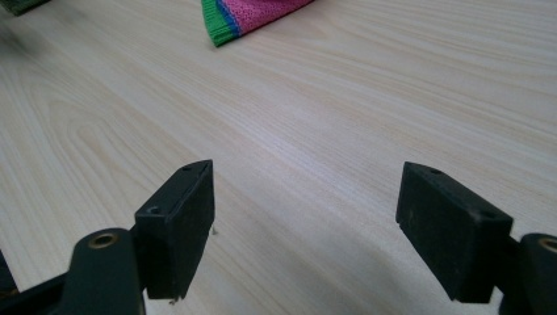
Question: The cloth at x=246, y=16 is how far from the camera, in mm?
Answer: About 225 millimetres.

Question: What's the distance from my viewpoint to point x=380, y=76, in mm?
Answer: About 180 millimetres.

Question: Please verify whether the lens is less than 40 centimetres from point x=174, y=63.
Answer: Yes.

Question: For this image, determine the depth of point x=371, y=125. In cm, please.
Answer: About 16.0 centimetres.

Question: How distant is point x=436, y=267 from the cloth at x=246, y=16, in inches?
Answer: About 8.5 inches.

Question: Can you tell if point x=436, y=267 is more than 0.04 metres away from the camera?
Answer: Yes.

